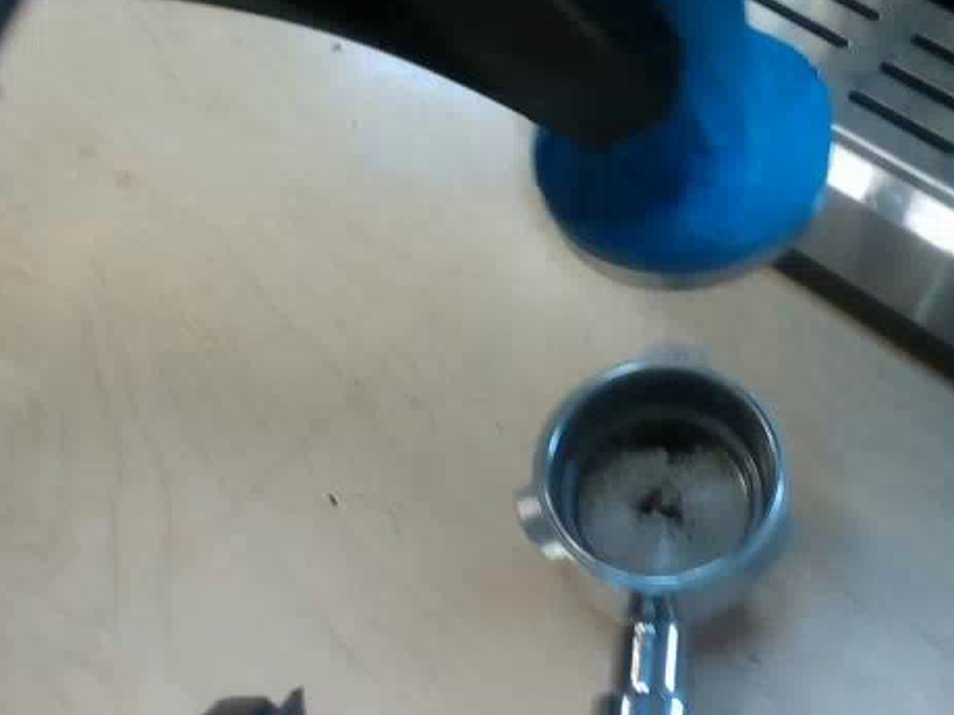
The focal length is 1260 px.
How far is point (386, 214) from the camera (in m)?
0.426
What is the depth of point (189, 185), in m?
0.435
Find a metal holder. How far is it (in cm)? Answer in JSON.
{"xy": [662, 498], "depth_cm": 31.5}
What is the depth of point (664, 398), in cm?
31.6
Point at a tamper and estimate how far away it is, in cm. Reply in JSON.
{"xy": [679, 133], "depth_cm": 19.3}
